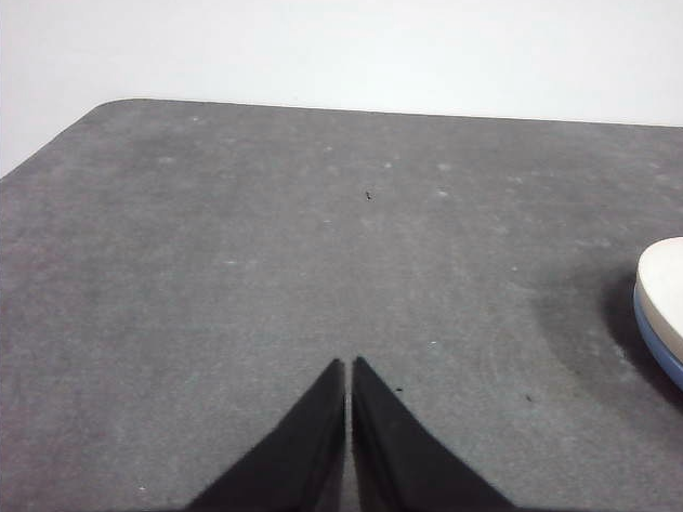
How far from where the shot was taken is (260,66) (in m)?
0.66

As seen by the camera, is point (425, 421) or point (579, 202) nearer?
point (425, 421)

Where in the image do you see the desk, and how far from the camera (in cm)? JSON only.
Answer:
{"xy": [266, 266], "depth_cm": 36.5}

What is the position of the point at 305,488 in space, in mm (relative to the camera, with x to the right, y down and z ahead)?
(-5, 34, 73)

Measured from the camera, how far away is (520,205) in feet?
1.57

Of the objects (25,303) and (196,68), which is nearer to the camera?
(25,303)

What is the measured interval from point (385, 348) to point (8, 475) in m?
0.20

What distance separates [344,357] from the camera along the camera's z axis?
292mm

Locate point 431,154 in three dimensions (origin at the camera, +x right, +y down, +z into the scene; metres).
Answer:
(0.107, -0.121, 0.582)

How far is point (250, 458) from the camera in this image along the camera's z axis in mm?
79

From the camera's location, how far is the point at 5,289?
32.6cm

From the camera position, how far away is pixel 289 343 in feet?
0.98

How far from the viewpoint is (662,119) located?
0.73m

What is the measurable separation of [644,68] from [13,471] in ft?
2.68

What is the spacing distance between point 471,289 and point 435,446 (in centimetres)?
28.6

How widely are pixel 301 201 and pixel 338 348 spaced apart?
19.5 centimetres

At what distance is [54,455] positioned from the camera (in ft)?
0.75
